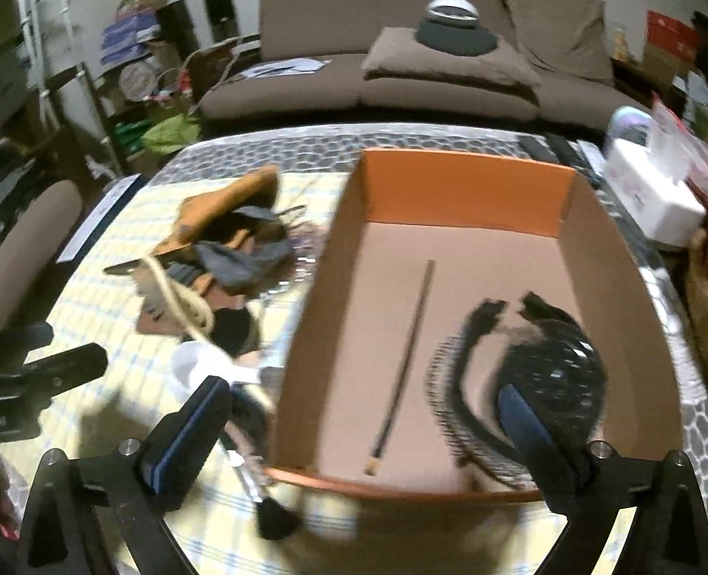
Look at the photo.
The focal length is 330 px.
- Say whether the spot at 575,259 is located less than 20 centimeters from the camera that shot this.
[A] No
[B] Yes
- [A] No
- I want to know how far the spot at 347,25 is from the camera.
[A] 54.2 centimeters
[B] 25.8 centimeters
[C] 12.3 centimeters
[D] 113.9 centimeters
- [D] 113.9 centimeters
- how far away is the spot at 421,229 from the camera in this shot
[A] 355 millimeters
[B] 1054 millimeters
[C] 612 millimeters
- [A] 355 millimeters
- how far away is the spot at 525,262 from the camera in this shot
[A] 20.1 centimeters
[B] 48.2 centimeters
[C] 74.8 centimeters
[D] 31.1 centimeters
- [D] 31.1 centimeters
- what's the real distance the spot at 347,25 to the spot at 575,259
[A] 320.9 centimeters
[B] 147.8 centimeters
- [B] 147.8 centimeters
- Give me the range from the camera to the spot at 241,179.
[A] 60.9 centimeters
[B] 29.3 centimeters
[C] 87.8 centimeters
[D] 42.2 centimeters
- [B] 29.3 centimeters
